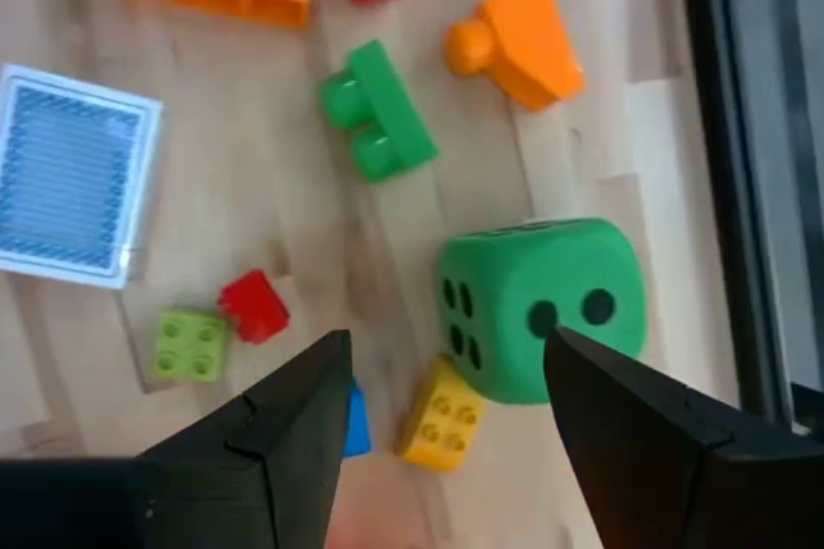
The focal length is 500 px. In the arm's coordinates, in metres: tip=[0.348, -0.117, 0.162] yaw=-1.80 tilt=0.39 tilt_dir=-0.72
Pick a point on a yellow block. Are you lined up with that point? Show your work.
Yellow block: pixel (444, 412)
Spot straight below the gripper: (371, 300)
Error right in the picture ≈ 0.038 m
Error up in the picture ≈ -0.060 m
Picture right, in the arm's axes = (cos(yaw), sin(yaw)) = (cos(-1.80), sin(-1.80)) = (-0.227, -0.974)
Picture up, in the arm's axes = (-sin(yaw), cos(yaw)) = (0.974, -0.227)
Move = error right × picture right + error up × picture up = 0.038 × (-0.227, -0.974) + (-0.060) × (0.974, -0.227) = (-0.067, -0.023) m
New position = tip + move = (0.348, -0.117) + (-0.067, -0.023) = (0.281, -0.140) m
Distance to move = √((-0.067)² + (-0.023)²) = 0.071 m
Lined up (within 0.02 m)? 0.071 ≥ 0.02, so no
